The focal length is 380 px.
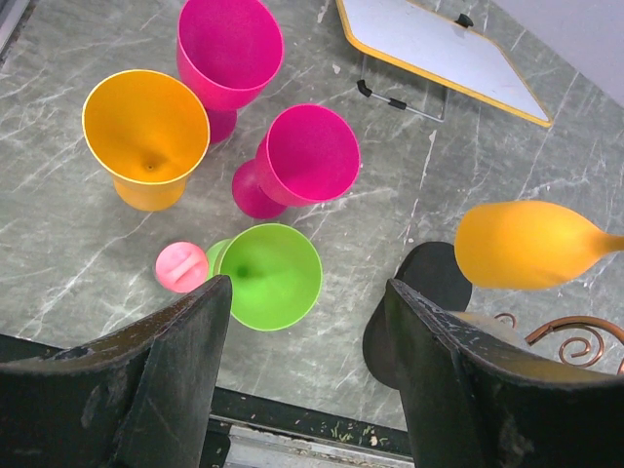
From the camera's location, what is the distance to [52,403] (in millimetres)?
48

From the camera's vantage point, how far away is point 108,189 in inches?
15.82

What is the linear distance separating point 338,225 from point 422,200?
0.473ft

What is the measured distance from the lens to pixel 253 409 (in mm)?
455

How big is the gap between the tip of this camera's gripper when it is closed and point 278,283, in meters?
0.218

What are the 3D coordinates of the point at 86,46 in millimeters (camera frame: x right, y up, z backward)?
(-239, 202, -401)

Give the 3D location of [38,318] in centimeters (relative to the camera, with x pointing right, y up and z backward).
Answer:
(-26.9, -8.1, -37.2)

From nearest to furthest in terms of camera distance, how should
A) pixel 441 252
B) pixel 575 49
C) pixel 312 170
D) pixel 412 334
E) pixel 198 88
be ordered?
pixel 412 334 → pixel 198 88 → pixel 312 170 → pixel 441 252 → pixel 575 49

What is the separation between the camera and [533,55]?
0.676m

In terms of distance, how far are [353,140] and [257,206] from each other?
0.167 metres

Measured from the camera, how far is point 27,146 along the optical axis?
1.234ft

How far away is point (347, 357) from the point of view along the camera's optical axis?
0.498 metres

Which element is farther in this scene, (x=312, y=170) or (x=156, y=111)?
(x=312, y=170)

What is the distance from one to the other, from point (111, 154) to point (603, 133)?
0.866m

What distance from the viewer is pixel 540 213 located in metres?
0.293

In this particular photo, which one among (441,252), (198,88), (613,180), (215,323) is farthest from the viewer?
(613,180)

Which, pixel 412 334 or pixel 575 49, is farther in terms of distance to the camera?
pixel 575 49

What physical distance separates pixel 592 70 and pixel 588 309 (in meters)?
0.450

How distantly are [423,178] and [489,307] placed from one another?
232 millimetres

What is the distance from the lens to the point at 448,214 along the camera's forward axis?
0.578 meters

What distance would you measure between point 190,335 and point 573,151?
82.1 centimetres

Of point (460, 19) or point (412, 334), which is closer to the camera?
point (412, 334)

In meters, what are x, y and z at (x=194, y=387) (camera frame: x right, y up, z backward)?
(-0.030, -0.039, -0.098)

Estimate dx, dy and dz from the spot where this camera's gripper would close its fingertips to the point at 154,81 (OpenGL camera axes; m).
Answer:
(-0.116, 0.132, -0.128)

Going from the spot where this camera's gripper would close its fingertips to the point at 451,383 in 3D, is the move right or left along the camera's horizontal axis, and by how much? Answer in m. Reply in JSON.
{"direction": "right", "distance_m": 0.024}

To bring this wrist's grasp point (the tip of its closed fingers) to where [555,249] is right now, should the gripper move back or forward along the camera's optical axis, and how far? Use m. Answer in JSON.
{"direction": "forward", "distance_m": 0.128}

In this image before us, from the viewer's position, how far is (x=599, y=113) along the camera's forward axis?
740 mm
